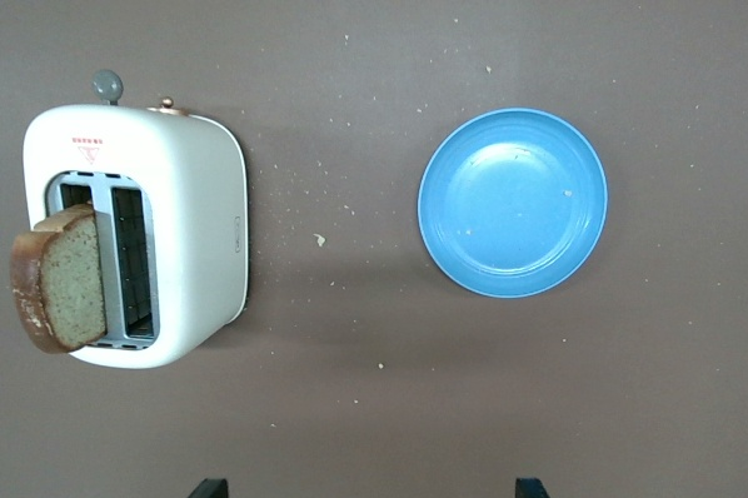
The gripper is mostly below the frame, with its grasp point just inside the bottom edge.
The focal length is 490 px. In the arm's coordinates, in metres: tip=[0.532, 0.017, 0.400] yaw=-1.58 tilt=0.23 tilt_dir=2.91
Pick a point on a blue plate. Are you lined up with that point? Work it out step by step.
Blue plate: pixel (513, 188)
Going straight down, the gripper lands at: (412, 248)
Error right in the picture ~ 0.110 m
Error up in the picture ~ 0.065 m
Picture right, in the arm's axes = (cos(yaw), sin(yaw)) = (cos(-1.58), sin(-1.58)) = (-0.009, -1.000)
Picture up, in the arm's axes = (-sin(yaw), cos(yaw)) = (1.000, -0.009)
Move = error right * picture right + error up * picture up = 0.110 * (-0.009, -1.000) + 0.065 * (1.000, -0.009) = (0.064, -0.111) m
New position = tip + move = (0.532, 0.017) + (0.064, -0.111) = (0.596, -0.094) m
Distance to move = sqrt(0.064**2 + (-0.111)**2) = 0.128 m
Lined up (within 0.02 m)? 0.128 >= 0.02, so no
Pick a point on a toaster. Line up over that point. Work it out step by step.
Toaster: pixel (159, 169)
Going straight down, the gripper lands at: (412, 248)
Error right in the picture ~ -0.193 m
Error up in the picture ~ 0.097 m
Picture right, in the arm's axes = (cos(yaw), sin(yaw)) = (cos(-1.58), sin(-1.58)) = (-0.009, -1.000)
Picture up, in the arm's axes = (-sin(yaw), cos(yaw)) = (1.000, -0.009)
Move = error right * picture right + error up * picture up = -0.193 * (-0.009, -1.000) + 0.097 * (1.000, -0.009) = (0.099, 0.192) m
New position = tip + move = (0.532, 0.017) + (0.099, 0.192) = (0.631, 0.209) m
Distance to move = sqrt(0.099**2 + 0.192**2) = 0.216 m
Lined up before moving (within 0.02 m)? 0.216 >= 0.02, so no
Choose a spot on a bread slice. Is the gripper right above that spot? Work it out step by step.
Bread slice: pixel (56, 280)
Going straight down, the gripper lands at: (412, 248)
Error right in the picture ~ -0.255 m
Error up in the picture ~ 0.022 m, after correcting for the viewing angle (in raw pixels, the point is below the landing spot)
Picture right, in the arm's axes = (cos(yaw), sin(yaw)) = (cos(-1.58), sin(-1.58)) = (-0.009, -1.000)
Picture up, in the arm's axes = (-sin(yaw), cos(yaw)) = (1.000, -0.009)
Move = error right * picture right + error up * picture up = -0.255 * (-0.009, -1.000) + 0.022 * (1.000, -0.009) = (0.024, 0.255) m
New position = tip + move = (0.532, 0.017) + (0.024, 0.255) = (0.556, 0.272) m
Distance to move = sqrt(0.024**2 + 0.255**2) = 0.256 m
Lined up (within 0.02 m)? 0.256 >= 0.02, so no
